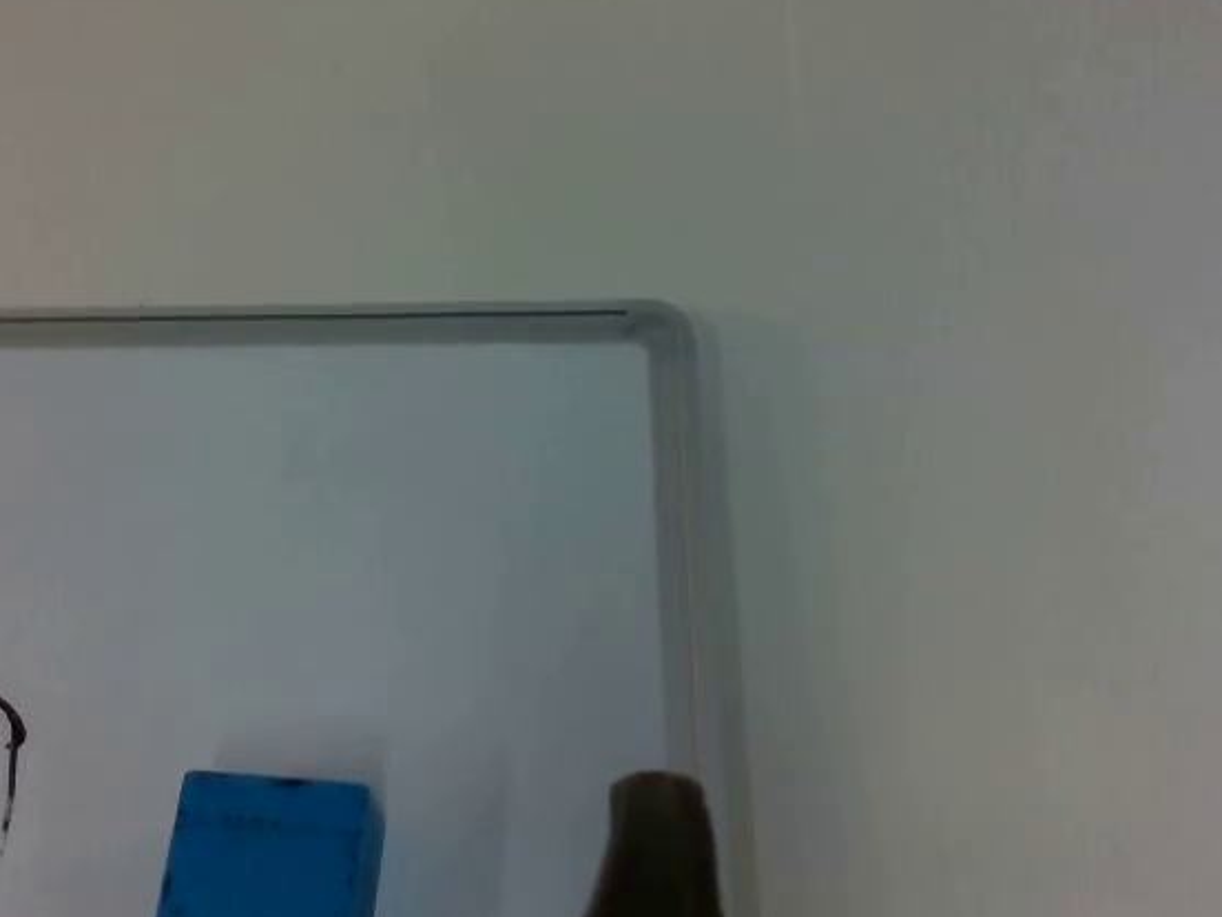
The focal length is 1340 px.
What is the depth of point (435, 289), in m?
0.502
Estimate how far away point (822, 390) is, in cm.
47.8
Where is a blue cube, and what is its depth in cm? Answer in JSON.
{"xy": [268, 876], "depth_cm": 35.3}
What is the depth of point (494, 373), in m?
0.481
